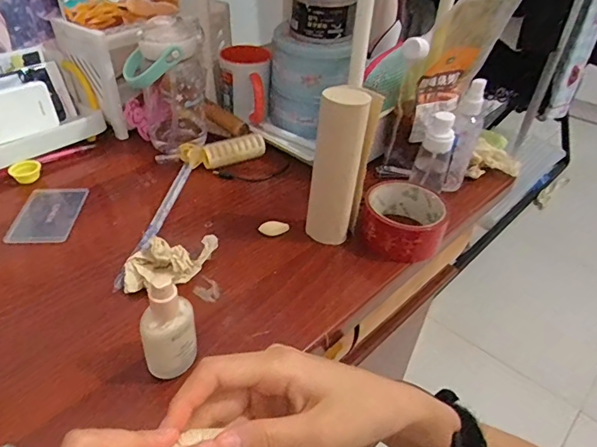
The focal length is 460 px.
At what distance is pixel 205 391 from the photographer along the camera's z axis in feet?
0.776

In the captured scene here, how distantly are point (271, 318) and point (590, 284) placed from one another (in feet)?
4.953

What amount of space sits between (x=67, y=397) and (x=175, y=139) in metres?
0.394

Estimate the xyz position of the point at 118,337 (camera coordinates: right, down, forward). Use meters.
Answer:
(-0.161, 0.102, 0.398)

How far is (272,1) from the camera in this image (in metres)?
0.942

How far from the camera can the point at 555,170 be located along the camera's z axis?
6.440 feet

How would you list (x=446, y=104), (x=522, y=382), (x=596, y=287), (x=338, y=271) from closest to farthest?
(x=338, y=271), (x=446, y=104), (x=522, y=382), (x=596, y=287)

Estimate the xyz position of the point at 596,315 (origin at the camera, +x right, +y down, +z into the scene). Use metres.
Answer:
(0.911, 0.286, 1.497)

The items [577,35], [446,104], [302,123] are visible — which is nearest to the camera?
[446,104]

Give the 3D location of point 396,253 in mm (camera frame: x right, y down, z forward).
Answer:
(102, 32, 497)

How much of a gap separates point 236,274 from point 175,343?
13.6 cm

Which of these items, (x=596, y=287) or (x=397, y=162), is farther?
(x=596, y=287)

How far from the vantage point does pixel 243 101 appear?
70.4cm

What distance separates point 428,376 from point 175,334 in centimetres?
113.1

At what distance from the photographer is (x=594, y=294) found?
1.555 m

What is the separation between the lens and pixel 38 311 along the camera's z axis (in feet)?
1.398

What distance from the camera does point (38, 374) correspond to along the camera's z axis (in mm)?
367

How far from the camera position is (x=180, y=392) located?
9.32 inches

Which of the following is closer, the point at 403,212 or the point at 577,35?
the point at 403,212

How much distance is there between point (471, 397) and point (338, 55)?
42.72 inches

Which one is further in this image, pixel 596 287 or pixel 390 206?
pixel 596 287

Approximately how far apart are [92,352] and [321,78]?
0.447 m

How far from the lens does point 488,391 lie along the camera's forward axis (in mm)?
1302
